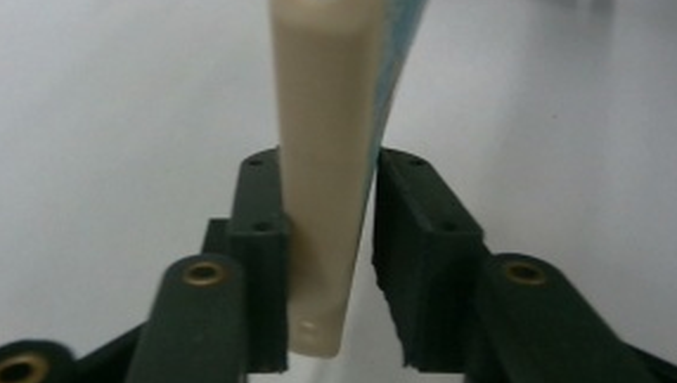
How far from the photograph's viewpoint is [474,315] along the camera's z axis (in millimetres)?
79

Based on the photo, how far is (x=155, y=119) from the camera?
200 mm

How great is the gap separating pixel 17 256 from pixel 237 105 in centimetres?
9.9

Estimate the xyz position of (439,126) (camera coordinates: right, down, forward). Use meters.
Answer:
(0.041, -0.027, 0.214)

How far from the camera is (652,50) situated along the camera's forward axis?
260 mm

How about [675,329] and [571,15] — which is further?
[571,15]

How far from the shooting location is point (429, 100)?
223 mm

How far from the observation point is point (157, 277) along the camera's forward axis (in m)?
0.161

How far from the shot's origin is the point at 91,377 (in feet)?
0.200

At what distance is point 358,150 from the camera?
0.071 metres

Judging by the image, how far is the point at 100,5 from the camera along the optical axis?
0.242m

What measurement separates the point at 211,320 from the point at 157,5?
0.743 feet

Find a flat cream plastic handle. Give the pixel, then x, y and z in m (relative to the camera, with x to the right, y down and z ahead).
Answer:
[325, 109], at (-0.002, -0.010, 0.065)

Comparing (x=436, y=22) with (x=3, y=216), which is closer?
(x=3, y=216)

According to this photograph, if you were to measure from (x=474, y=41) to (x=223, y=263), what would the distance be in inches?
8.43

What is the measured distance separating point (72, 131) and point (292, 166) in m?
0.156

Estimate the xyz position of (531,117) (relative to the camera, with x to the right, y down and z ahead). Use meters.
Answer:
(0.081, -0.032, 0.223)

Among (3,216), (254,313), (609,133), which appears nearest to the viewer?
(254,313)
